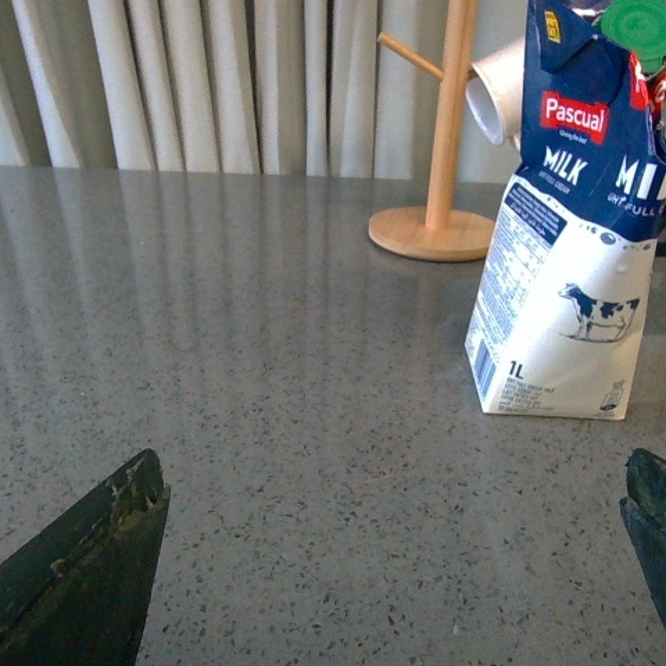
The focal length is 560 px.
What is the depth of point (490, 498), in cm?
24.0
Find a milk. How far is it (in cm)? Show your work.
Location: (572, 236)
Endpoints: (539, 415), (610, 40)
Size in the image = √((610 - 539)² + (415 - 40)²) = 382 px
Actual size ≈ 17.0 cm
Depth = focal length × actual size / size in the image = 560 × 17.0 / 382 = 24.9 cm
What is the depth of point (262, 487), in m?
0.24
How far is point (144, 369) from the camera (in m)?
0.32
